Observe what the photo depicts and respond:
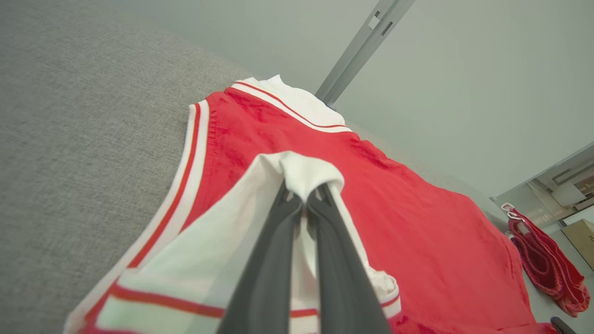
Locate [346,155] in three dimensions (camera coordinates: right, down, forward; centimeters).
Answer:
(5.4, -0.6, 24.7)

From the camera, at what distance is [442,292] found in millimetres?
187

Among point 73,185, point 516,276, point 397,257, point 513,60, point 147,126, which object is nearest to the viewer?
point 73,185

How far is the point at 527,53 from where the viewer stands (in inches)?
20.32

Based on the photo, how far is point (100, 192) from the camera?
113mm

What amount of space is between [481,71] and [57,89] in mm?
769

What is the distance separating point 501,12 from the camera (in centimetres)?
45.7

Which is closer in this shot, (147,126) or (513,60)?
(147,126)

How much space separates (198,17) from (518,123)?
921 millimetres

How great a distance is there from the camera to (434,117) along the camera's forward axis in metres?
0.653

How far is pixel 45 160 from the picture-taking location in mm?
108

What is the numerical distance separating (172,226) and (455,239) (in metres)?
0.281

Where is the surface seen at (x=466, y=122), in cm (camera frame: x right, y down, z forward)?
(50.2, -11.3, 66.2)

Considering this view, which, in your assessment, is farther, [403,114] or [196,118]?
[403,114]

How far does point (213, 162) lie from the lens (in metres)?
0.156

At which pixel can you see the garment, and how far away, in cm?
(417, 218), 23.8 cm

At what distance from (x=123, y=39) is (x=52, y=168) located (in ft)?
0.463

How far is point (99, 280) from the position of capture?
93mm
